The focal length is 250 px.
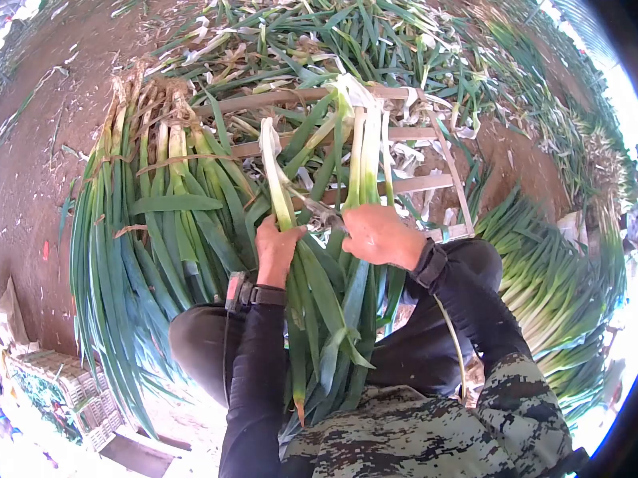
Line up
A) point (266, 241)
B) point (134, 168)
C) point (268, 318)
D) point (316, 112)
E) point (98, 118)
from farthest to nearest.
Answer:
point (98, 118) > point (316, 112) > point (134, 168) > point (266, 241) > point (268, 318)

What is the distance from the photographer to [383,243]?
1.081ft

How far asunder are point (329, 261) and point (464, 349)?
0.360 metres

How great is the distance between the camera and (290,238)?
0.429 metres

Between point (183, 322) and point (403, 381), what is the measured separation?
1.417 ft

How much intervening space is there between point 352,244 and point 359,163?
0.335 m

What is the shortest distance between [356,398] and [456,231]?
579 mm

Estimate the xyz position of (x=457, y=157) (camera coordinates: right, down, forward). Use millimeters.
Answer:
(701, -391, 1031)

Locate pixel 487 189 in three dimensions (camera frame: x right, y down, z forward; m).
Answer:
(0.900, -0.249, 1.050)

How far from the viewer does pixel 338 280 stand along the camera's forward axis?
0.508 m

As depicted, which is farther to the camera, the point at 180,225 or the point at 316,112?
the point at 316,112

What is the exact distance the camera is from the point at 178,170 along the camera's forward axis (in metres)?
0.506

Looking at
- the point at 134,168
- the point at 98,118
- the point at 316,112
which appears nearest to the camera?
the point at 134,168

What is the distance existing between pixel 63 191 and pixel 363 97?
1481 millimetres

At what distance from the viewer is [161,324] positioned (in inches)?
17.50

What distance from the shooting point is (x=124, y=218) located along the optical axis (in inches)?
16.73

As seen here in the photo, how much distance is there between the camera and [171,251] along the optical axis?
1.529ft

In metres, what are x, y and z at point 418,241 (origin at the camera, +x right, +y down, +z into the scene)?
(0.140, 0.004, 0.326)

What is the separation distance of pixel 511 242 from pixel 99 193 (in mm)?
1502

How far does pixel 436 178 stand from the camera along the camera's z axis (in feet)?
2.318

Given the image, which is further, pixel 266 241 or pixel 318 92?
pixel 318 92

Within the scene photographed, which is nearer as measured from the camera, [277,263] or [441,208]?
[277,263]

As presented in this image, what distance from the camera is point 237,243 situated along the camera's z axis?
0.580m
